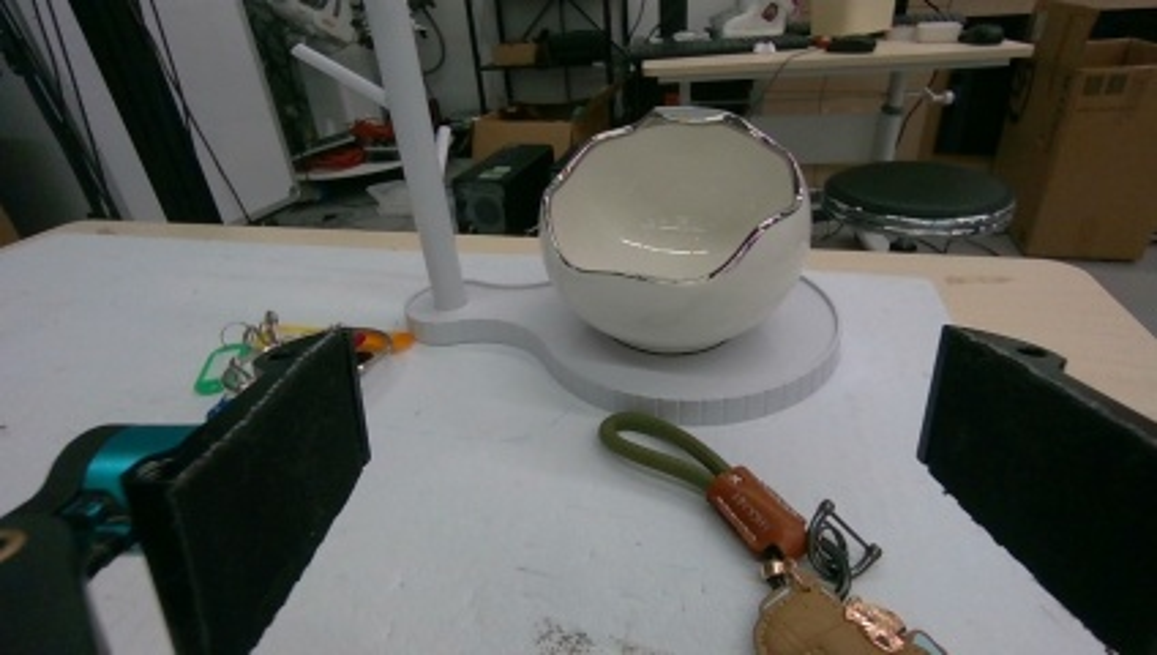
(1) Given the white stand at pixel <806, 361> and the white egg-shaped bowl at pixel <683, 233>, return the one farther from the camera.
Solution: The white egg-shaped bowl
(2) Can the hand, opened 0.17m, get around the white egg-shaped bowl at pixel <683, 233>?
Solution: Yep
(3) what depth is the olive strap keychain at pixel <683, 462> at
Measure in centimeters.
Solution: 24.4cm
